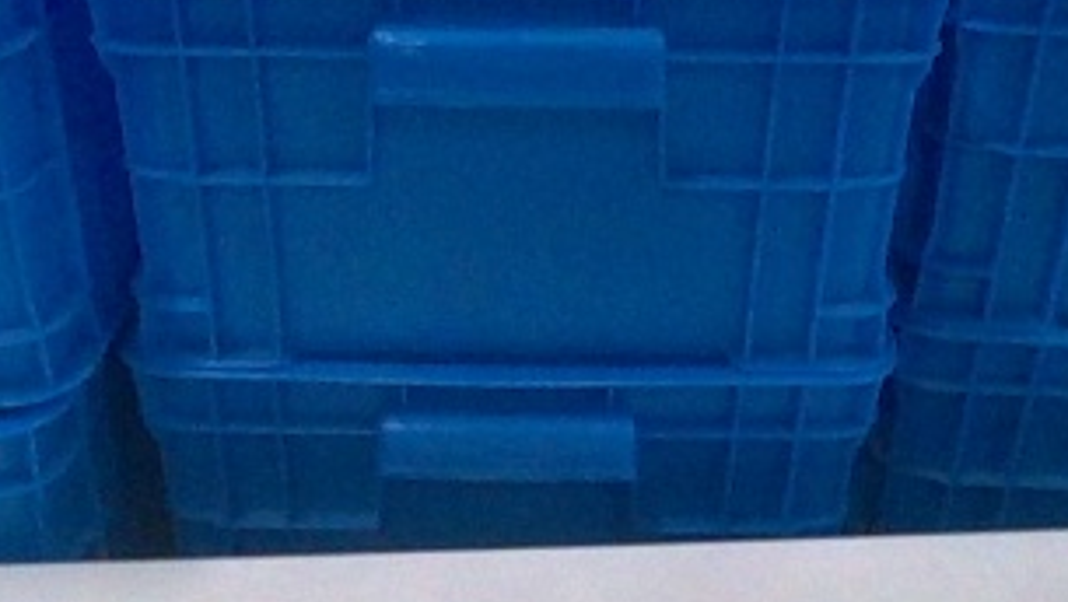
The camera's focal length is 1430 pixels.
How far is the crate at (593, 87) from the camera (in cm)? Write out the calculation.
Real size ≈ 28.9 cm
Opposite edges: (120, 87), (915, 87)
Size in pixels = 915 − 120 = 795 px
Depth = focal length × real size / size in pixels = 1430 × 28.9 / 795 = 52.0 cm
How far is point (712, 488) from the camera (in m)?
0.603
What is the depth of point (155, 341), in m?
0.564
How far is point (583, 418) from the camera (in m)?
0.573
